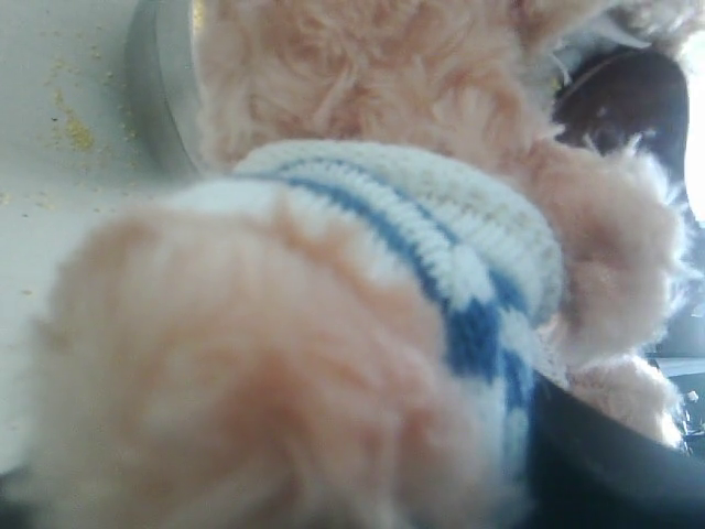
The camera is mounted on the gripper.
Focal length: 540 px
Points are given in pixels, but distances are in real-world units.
The estimated distance from point <177, 55> to point <88, 195> is 0.07m.
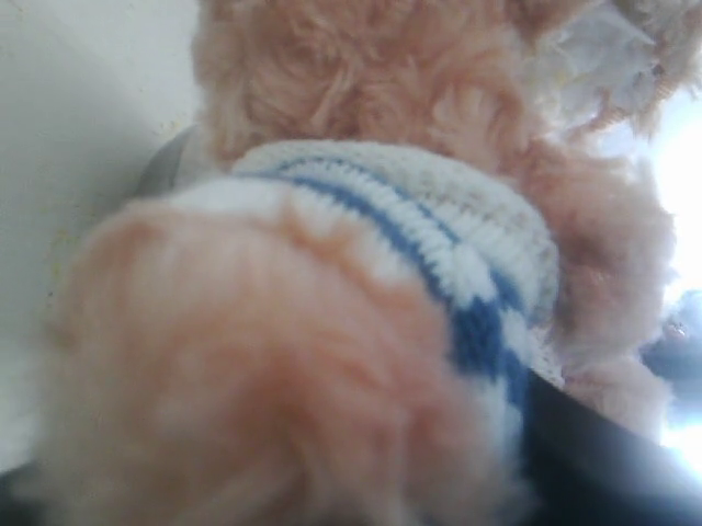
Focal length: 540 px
The estimated distance from point <42, 216> to point <36, 330> is 0.04m.
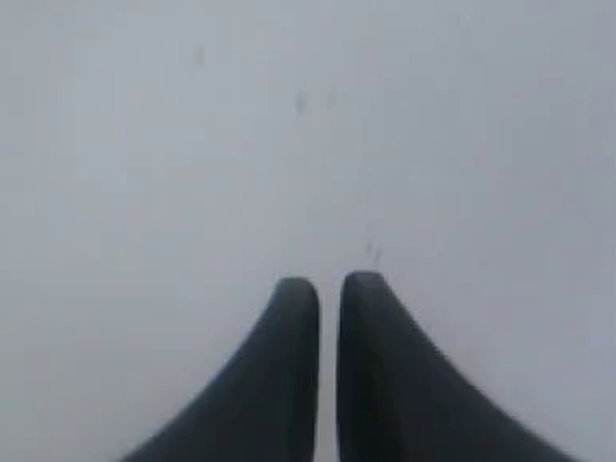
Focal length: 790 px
The estimated distance from point <52, 188> to point <239, 320> is 0.19m.
